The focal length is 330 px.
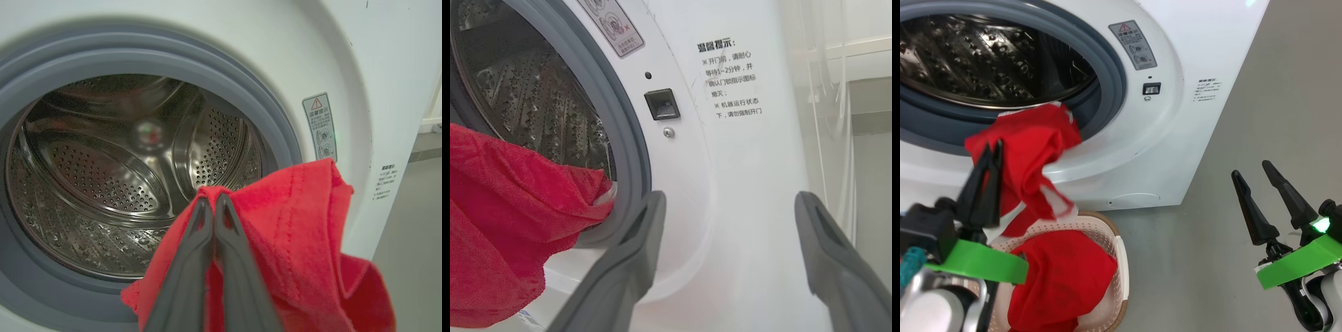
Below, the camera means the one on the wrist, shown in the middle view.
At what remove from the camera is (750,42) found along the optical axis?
0.164m

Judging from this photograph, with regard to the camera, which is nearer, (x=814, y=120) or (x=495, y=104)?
(x=814, y=120)

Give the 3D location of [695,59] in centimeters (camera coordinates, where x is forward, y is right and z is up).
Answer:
(18.3, 1.4, 6.1)

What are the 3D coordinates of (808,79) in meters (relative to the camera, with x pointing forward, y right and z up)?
(0.196, 0.089, 0.055)

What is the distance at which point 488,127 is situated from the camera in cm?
49.4

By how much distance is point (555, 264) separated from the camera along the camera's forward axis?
0.453 metres

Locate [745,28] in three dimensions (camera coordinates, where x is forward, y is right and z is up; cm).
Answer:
(16.1, 3.8, 7.1)

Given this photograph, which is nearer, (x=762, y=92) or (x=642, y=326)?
(x=762, y=92)

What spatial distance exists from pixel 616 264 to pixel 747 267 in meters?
0.211

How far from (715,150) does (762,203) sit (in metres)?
0.051

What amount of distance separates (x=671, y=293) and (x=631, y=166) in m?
0.143

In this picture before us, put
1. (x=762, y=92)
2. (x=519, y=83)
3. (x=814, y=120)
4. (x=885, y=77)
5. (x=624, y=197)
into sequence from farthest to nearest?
(x=885, y=77), (x=519, y=83), (x=624, y=197), (x=814, y=120), (x=762, y=92)

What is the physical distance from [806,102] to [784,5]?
61 mm

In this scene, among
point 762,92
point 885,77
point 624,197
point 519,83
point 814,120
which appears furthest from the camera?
point 885,77

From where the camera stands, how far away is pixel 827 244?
0.073 metres

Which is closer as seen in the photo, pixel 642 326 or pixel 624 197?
pixel 624 197

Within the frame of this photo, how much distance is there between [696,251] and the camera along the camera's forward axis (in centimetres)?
29.8

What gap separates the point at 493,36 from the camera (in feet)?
1.737

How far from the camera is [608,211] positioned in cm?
34.7

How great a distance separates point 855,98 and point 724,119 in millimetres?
876

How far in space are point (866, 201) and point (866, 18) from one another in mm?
497

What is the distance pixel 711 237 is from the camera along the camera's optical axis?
265 millimetres

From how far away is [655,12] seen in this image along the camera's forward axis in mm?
179
